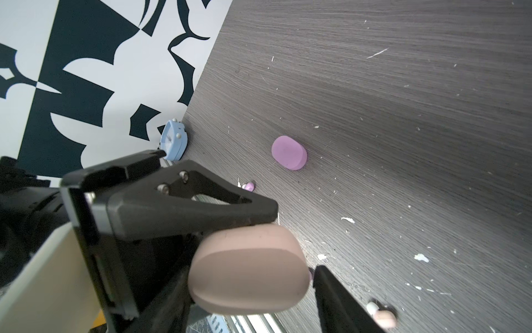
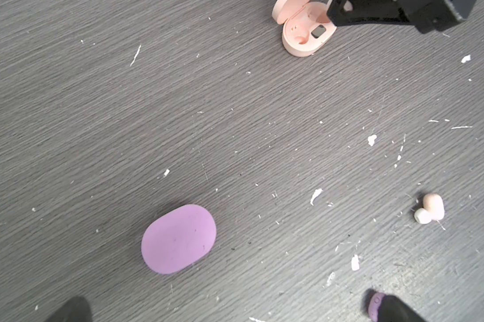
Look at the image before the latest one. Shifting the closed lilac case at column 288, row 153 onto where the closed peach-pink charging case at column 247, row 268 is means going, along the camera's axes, 0.055 m left, 0.064 m down and 0.201 m back.
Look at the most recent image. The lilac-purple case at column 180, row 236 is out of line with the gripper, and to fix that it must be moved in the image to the right.
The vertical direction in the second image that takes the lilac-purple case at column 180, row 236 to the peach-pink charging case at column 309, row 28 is up.
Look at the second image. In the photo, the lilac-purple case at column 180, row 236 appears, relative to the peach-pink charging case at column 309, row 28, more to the left.
